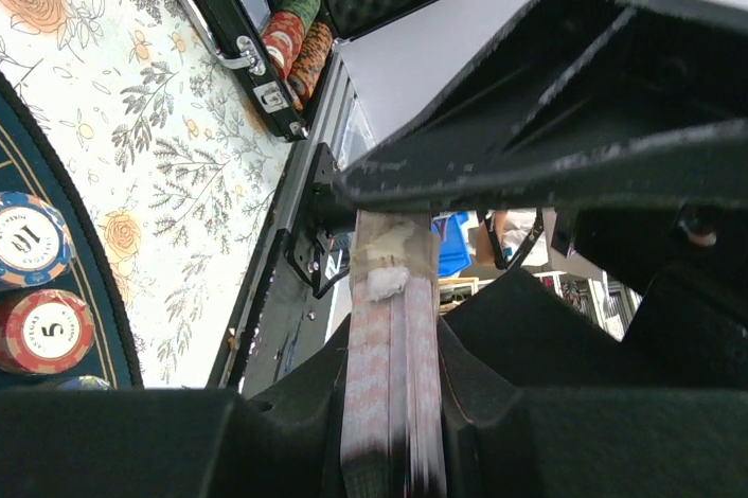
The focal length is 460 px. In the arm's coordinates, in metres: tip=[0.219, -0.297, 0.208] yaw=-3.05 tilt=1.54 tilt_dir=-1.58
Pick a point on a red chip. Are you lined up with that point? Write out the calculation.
Red chip: at (38, 323)
Spot straight below the gripper: (398, 316)
Offset right in the picture ≈ -0.001 m
Offset up in the picture ≈ 0.024 m
Picture right, in the arm's axes = (cos(yaw), sin(yaw)) = (cos(-3.05), sin(-3.05)) = (-0.996, -0.091)
Picture up, in the arm's axes = (-sin(yaw), cos(yaw)) = (0.091, -0.996)
Move = offset right * picture right + offset up * picture up = -0.001 * (-0.996, -0.091) + 0.024 * (0.091, -0.996) = (0.003, -0.024) m
Target = tip + move = (0.219, -0.297) + (0.003, -0.024) = (0.222, -0.321) m
Length of the move = sqrt(0.003^2 + (-0.024)^2) = 0.024 m
Lined up (within 0.02 m)? 0.024 >= 0.02, so no
